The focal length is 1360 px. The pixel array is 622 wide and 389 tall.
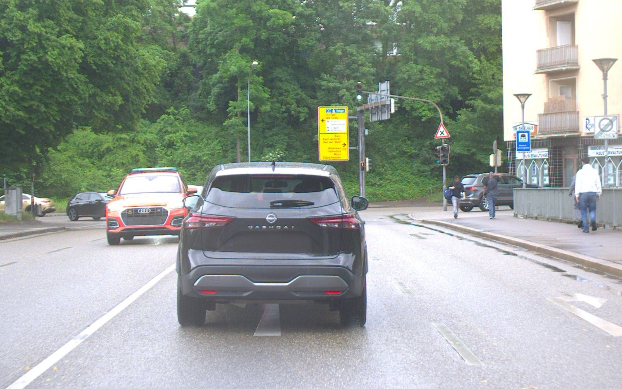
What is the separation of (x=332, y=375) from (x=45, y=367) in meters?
2.17

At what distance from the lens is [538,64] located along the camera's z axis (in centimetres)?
6296

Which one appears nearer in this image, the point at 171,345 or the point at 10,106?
the point at 171,345

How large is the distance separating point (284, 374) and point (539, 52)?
54.3 meters

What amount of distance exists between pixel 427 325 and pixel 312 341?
1665 mm

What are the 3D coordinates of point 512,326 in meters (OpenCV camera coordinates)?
(1.98, 1.29, 13.33)

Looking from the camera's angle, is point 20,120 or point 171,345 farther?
point 20,120

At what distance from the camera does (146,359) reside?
35.8 ft

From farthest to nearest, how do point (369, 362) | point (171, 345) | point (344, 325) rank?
point (344, 325) → point (171, 345) → point (369, 362)

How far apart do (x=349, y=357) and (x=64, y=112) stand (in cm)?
4497

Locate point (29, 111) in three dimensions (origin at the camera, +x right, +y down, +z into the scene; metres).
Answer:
(-10.98, -3.21, 52.90)

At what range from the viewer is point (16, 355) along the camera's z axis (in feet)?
36.7

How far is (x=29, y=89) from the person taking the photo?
173 ft

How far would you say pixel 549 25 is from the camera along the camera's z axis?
6185cm

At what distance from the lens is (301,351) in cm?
1156

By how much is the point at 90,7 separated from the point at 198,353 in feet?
154

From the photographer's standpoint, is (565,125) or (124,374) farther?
(565,125)

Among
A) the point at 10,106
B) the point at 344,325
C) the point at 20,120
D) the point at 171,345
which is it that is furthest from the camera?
the point at 20,120

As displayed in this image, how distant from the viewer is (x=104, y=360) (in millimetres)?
10780

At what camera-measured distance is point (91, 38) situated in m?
53.1

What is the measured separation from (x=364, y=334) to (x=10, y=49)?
1668 inches

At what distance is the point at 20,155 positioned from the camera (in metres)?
57.5

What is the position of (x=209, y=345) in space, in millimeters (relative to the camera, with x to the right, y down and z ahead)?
(-891, 1311, 11896)
